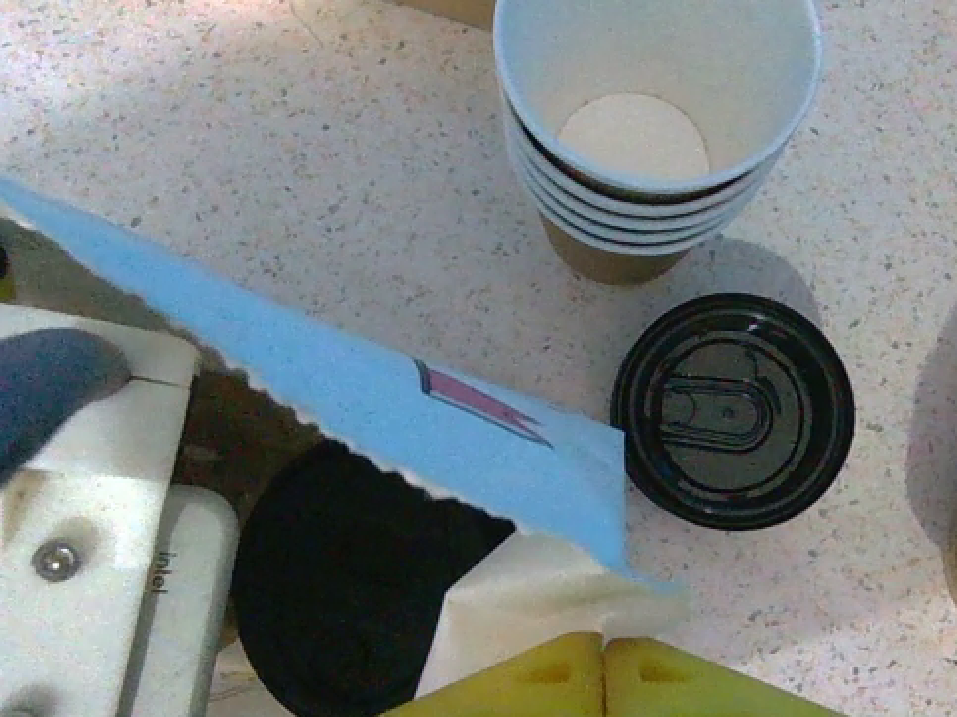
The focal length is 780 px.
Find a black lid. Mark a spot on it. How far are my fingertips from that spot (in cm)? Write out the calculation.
Where the fingertips would meet: at (604, 672), depth ≈ 9.3 cm
Black lid: at (734, 401), depth ≈ 30.8 cm
Ahead = object depth − fingertip depth = 30.8 − 9.3 = 21.5 cm
Right of the fingertips ≈ 5.4 cm
Down from the fingertips ≈ -2.8 cm
Straight-line distance = √(ahead² + right² + down²) = √(21.5² + 5.4² + (-2.8)²) = 22.3 cm
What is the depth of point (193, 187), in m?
0.339
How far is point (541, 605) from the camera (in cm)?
9.2
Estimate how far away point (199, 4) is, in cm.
35.4
